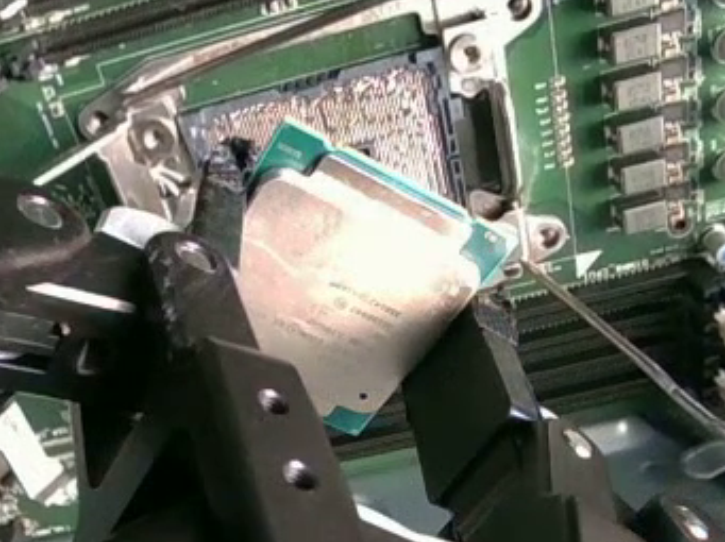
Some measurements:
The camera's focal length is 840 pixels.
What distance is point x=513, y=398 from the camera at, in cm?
12.7cm
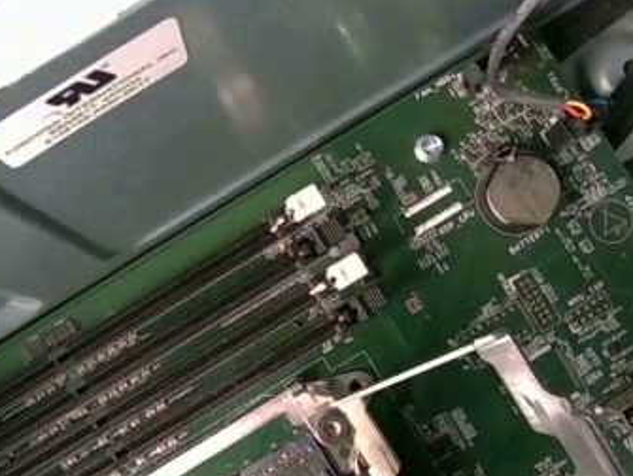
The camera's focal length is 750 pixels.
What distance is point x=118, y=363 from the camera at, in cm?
20.0cm
